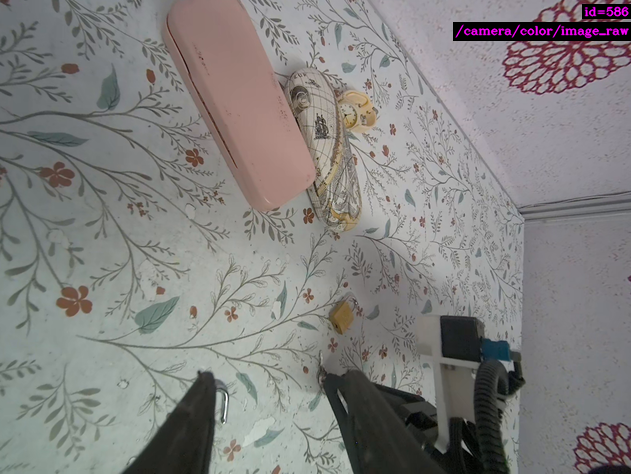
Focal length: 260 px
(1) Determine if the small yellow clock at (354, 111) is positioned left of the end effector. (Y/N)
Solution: N
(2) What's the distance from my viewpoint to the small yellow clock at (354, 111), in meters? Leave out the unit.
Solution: 0.301
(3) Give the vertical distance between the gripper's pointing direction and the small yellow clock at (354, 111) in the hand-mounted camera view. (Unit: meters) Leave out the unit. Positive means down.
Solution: -0.071
